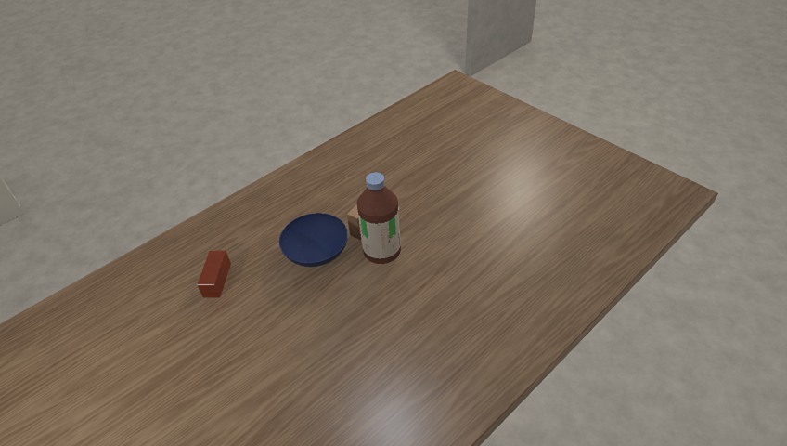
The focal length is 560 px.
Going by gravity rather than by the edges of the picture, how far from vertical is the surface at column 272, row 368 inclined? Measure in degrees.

90 deg.

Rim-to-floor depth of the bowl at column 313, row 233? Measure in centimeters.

4.1 centimetres.

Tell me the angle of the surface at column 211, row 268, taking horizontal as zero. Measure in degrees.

0 deg.

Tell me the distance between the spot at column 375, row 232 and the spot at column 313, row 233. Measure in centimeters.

15.8 centimetres.

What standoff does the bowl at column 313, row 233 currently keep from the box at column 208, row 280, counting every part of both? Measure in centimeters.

9.7 centimetres.

